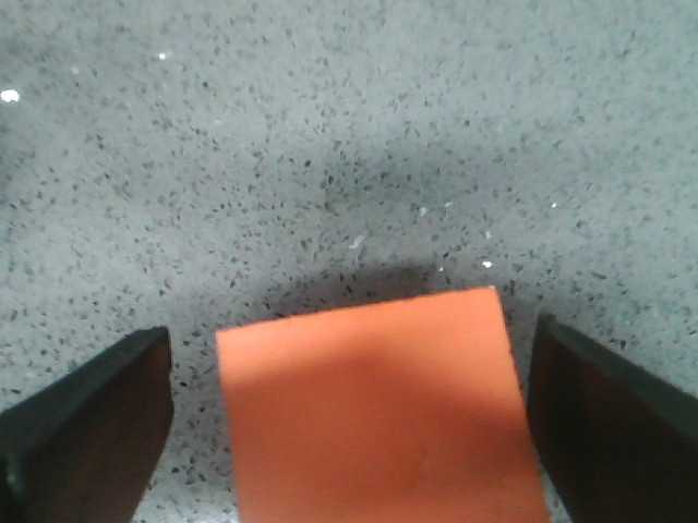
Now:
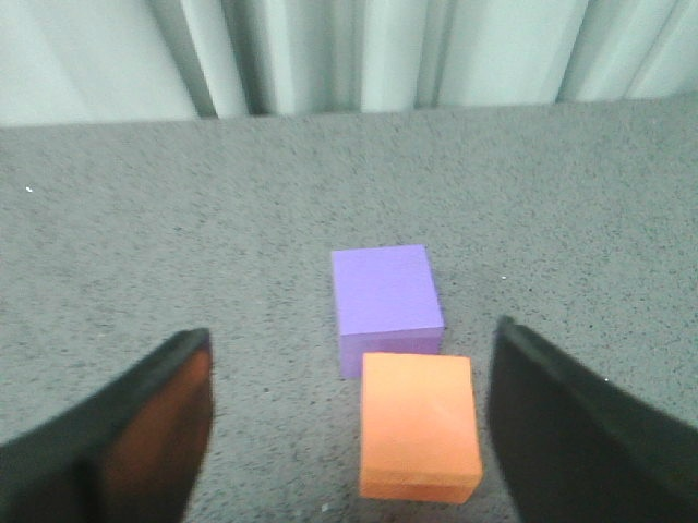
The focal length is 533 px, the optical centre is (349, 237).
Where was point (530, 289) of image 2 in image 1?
[206, 82]
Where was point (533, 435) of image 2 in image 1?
on the gripper
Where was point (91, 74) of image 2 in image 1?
out of view
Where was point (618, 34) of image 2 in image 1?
out of view
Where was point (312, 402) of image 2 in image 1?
out of view
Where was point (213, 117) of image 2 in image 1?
out of view
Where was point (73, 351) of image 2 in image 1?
out of view
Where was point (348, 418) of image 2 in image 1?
out of view
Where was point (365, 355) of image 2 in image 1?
out of view
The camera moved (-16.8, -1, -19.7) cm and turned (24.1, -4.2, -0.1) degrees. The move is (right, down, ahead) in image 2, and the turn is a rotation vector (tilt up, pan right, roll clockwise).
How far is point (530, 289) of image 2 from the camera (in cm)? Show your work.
Match in image 1: (206, 82)
Lens distortion: small
Corrected for the turn = (206, 82) rotated by (-24.1, 4.2, 0.1) degrees = (251, 311)
Shift in x = 251 - 530 = -279 px
Pixels from centre = 251 - 349 = -98 px
Depth = (focal length × move right - pixels from centre × move ahead) / shift = (533 × (-16.8) - (-98) × (-19.7)) / (-279) = (-8954.4 - 1930.6) / (-279) = -10885 / (-279) = 39.0 cm
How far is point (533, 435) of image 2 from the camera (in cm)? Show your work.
Match in image 1: it moves with the camera, so can't triangulate
Estimated depth ≈ 9.4 cm
